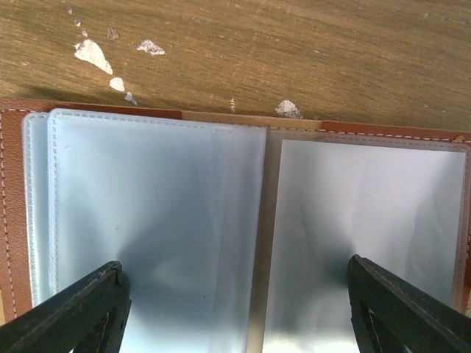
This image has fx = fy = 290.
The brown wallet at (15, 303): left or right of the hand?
left
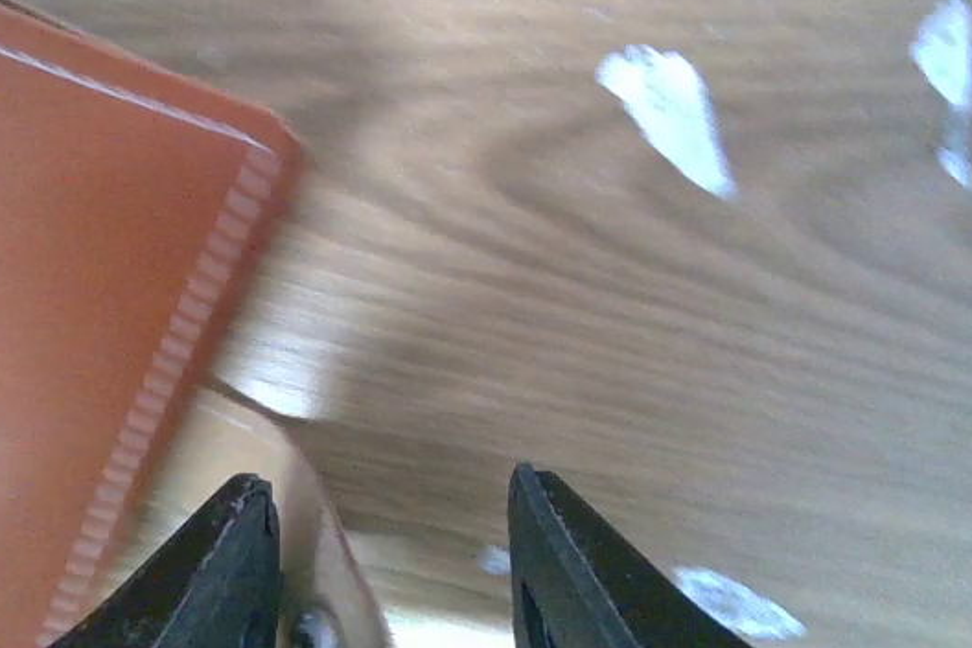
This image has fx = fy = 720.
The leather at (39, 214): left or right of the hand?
left
